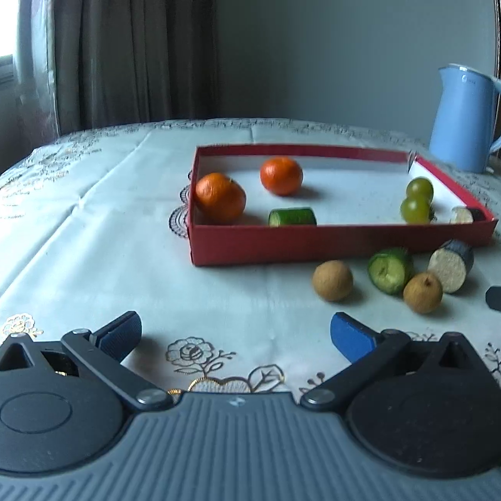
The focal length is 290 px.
Horizontally in the image, is the red box near (372,176) on the left or the right of the orange near (220,197)?
Answer:
right
The red box near (372,176) is fixed in place. Closer to the camera or farther from it: which way does the orange near (220,197) have to go to reach it?
Answer:
farther
Is the orange near (220,197) too wide to be grasped by fingers that can open only to 100 mm? Return a boolean.
Answer:
false
